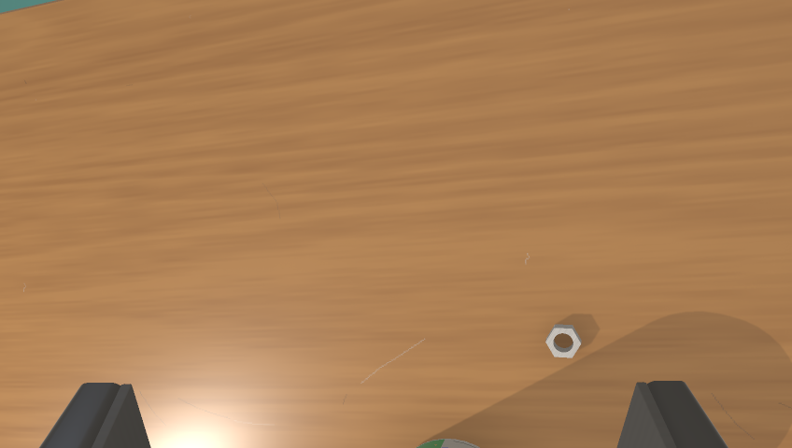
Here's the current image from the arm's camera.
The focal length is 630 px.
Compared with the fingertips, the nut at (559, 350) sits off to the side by 9 cm right.
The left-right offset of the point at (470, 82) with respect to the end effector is 5 cm right.
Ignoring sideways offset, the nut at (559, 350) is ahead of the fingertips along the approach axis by 18 cm.
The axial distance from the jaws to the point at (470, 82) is 26 cm.
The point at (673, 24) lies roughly 29 cm from the fingertips.
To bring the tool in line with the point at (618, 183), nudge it right.
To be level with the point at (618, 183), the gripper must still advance 22 cm.
